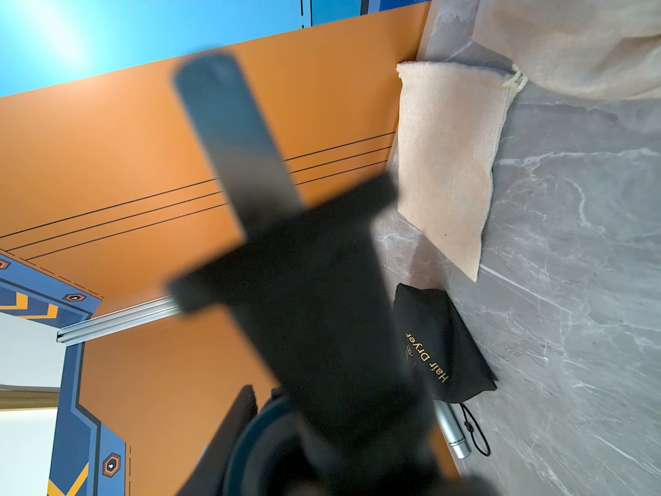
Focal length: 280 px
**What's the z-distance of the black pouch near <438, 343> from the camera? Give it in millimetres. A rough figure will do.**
461

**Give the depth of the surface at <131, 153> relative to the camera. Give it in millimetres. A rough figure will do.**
394

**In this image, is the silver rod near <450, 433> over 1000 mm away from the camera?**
No

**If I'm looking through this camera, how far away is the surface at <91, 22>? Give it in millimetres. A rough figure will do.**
262

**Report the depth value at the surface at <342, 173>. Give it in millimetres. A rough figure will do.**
600

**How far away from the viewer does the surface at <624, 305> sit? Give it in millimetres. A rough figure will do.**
236

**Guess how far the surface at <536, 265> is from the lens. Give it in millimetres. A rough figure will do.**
302

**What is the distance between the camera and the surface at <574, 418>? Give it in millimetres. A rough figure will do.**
309

